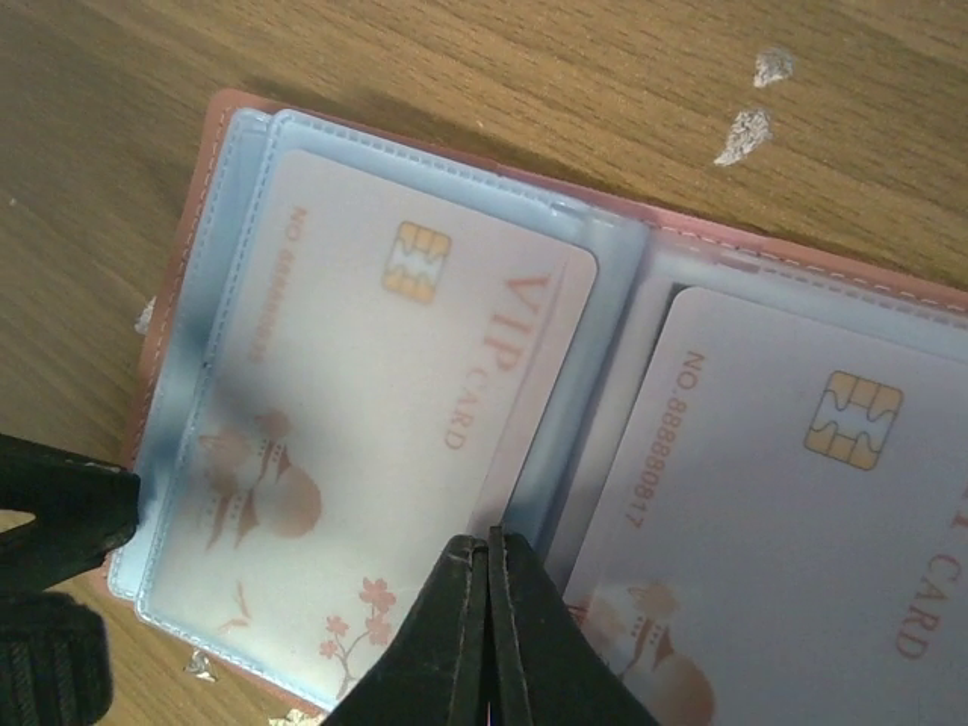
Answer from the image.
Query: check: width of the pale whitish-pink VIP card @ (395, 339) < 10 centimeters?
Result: yep
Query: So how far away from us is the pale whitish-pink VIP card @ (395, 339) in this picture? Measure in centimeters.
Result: 9.3 centimeters
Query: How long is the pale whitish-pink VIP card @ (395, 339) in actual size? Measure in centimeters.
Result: 8.6 centimeters
